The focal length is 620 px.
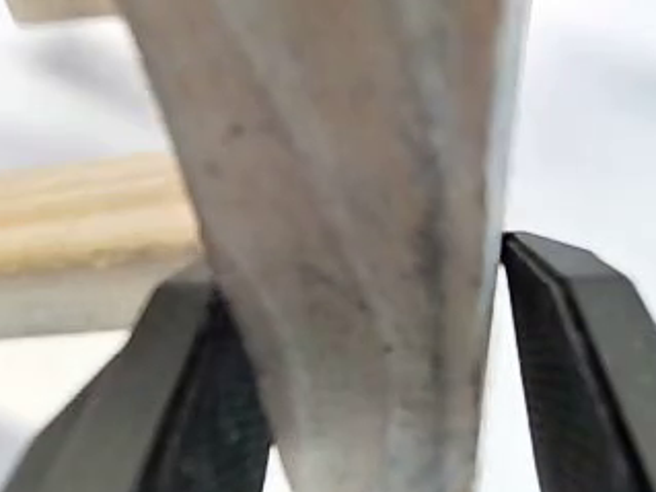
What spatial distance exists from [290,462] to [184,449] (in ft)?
0.12

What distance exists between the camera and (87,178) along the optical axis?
11.4 centimetres

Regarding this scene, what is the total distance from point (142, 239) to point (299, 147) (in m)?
0.04

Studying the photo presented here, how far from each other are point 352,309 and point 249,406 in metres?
0.02

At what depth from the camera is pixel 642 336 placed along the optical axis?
0.06m

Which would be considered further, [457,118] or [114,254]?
[114,254]

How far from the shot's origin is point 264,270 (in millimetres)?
73

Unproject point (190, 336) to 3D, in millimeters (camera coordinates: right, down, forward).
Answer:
(-15, 10, 69)

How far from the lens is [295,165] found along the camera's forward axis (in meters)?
0.07

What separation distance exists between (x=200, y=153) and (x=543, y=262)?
4.2cm

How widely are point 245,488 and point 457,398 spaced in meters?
0.03

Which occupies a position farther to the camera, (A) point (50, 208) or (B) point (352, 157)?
(A) point (50, 208)

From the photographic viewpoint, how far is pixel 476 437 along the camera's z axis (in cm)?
8.9

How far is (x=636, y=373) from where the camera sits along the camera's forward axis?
6.0cm

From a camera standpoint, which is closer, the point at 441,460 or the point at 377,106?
the point at 377,106

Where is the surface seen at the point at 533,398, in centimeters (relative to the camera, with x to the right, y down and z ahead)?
(2.6, 1.9, 7.8)

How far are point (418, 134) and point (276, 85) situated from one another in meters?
0.01

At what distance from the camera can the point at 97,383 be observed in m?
0.07

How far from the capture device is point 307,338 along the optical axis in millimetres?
79

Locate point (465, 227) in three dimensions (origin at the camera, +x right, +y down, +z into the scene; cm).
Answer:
(1.5, -0.2, 6.7)

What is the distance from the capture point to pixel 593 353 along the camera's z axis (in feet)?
0.20
